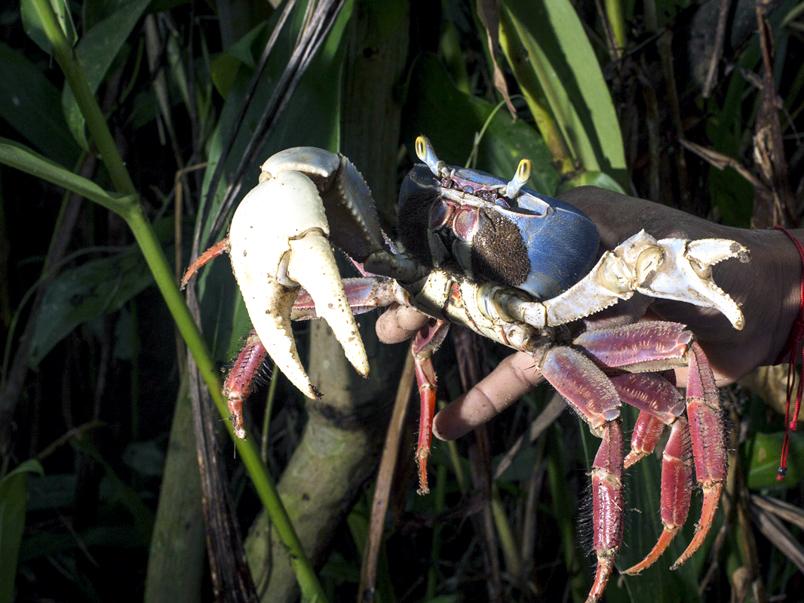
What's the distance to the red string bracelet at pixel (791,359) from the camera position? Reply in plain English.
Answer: Relative to the camera, the red string bracelet at pixel (791,359) sits at a depth of 12.8in.
